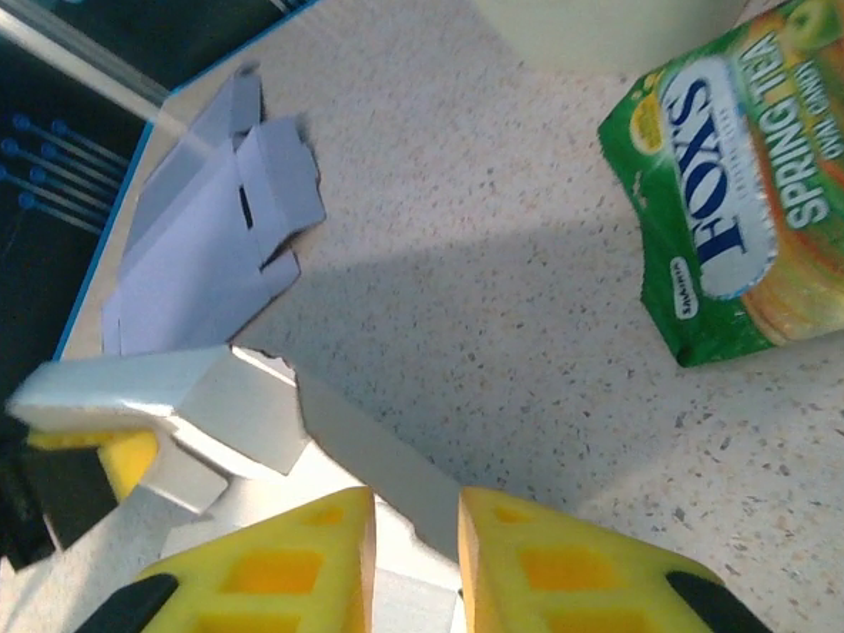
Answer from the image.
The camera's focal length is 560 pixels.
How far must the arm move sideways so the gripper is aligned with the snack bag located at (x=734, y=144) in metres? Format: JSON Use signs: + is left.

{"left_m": -0.111}

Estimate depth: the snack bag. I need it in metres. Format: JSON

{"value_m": 0.191}

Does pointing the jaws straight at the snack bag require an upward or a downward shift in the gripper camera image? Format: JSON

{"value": "up"}

